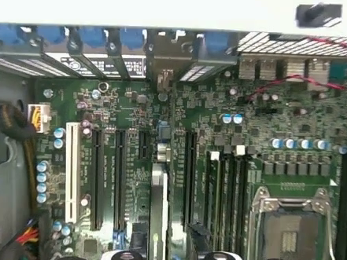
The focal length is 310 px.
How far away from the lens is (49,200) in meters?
0.27

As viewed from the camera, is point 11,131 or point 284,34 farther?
point 11,131

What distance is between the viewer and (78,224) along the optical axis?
0.27m

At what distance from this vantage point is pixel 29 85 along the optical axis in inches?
10.25

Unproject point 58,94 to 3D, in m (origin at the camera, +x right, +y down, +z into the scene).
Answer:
(-0.101, -0.031, 0.265)

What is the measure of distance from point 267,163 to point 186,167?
7.3 centimetres

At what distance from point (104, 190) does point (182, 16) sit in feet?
0.62

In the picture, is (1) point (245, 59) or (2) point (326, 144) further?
(2) point (326, 144)

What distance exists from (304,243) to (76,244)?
0.21 meters

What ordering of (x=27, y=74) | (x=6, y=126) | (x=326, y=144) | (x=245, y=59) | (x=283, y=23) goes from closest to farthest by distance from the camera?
1. (x=283, y=23)
2. (x=6, y=126)
3. (x=27, y=74)
4. (x=245, y=59)
5. (x=326, y=144)

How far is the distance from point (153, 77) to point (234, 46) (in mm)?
93

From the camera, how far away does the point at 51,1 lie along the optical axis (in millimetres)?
118

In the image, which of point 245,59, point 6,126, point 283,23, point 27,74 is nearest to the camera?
point 283,23

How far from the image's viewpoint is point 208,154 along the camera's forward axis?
0.28 meters

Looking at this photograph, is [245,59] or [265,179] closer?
[245,59]

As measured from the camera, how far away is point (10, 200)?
23.2 centimetres

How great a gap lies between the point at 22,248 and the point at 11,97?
0.12m

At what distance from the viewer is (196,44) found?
0.16 meters

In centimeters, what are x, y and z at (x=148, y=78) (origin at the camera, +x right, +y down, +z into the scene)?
(-2.1, -4.3, 25.8)

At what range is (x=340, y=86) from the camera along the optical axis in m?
0.28

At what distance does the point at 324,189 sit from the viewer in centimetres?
28.9

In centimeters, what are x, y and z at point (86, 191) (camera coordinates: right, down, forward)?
(-7.7, 5.4, 26.9)

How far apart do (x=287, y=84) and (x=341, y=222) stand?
0.14 m
